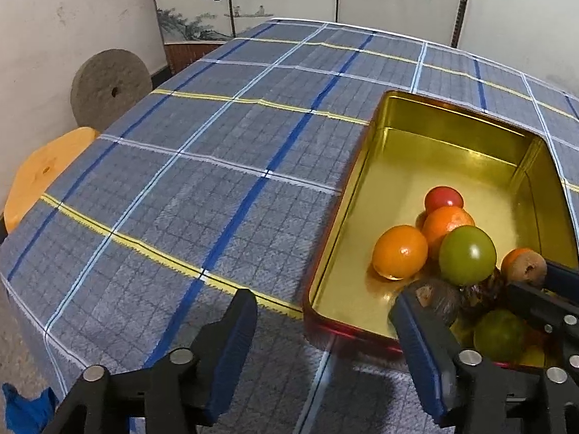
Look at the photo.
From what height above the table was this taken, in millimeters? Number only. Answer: 192
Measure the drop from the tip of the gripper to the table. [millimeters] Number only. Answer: 69
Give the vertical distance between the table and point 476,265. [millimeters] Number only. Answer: 48
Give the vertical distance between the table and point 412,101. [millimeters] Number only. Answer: 43
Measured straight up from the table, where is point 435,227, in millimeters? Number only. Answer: 33
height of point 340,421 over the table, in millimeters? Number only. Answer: 0
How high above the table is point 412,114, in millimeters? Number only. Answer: 29
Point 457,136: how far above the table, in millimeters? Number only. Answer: 16
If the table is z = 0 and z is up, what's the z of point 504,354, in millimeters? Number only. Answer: 27
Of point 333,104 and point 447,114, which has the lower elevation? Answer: point 333,104
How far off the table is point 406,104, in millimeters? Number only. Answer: 38
